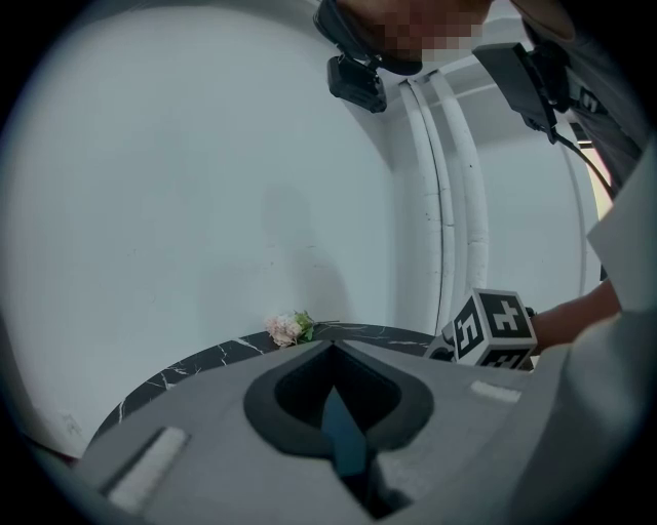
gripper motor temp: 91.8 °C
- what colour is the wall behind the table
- The wall is white.
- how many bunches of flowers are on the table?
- Just one
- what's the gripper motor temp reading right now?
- The gripper motor temp reads 91.8 °C.
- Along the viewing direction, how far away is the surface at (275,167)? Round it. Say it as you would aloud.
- forty-eight centimetres
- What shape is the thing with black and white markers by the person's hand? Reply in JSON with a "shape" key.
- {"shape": "cube"}
